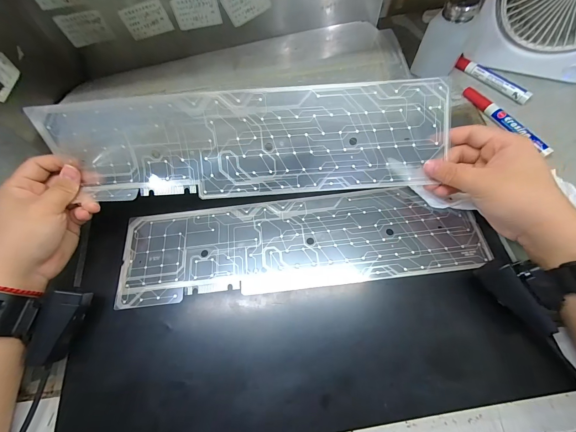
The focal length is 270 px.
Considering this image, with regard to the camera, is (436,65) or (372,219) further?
(436,65)

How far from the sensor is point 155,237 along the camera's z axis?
1.090 ft

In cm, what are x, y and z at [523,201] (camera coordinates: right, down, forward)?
(20.9, -1.2, 23.9)

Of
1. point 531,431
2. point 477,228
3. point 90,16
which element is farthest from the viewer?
point 90,16

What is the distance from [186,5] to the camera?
0.365 meters

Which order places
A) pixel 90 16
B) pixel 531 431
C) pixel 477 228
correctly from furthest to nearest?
pixel 90 16, pixel 477 228, pixel 531 431

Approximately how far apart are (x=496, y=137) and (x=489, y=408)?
251mm

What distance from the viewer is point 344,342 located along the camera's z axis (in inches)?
10.71

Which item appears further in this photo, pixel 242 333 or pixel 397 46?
pixel 397 46

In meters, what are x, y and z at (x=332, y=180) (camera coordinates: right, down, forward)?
(0.051, -0.041, 0.310)

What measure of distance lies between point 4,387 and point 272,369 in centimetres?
24.1

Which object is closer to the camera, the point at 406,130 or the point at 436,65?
the point at 406,130

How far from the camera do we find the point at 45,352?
25.0 cm

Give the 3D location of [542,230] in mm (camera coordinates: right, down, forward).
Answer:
(221, 12, 234)

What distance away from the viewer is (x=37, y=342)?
253 millimetres

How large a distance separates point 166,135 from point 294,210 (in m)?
0.168

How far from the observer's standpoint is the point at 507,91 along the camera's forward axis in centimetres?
39.6

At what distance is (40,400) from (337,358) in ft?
0.948

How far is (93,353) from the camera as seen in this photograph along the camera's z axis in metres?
0.282

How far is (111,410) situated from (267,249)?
21.5cm

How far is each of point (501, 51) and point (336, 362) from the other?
1.637 ft

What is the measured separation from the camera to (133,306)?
29.7 cm

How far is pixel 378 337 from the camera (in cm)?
27.4
